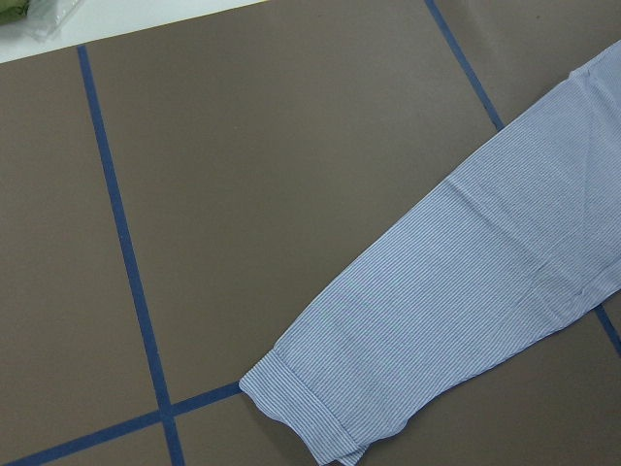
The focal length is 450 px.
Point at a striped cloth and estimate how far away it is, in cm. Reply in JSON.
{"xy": [507, 251], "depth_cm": 43.5}
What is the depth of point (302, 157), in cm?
45.7
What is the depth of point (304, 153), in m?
0.459
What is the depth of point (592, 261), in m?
0.436
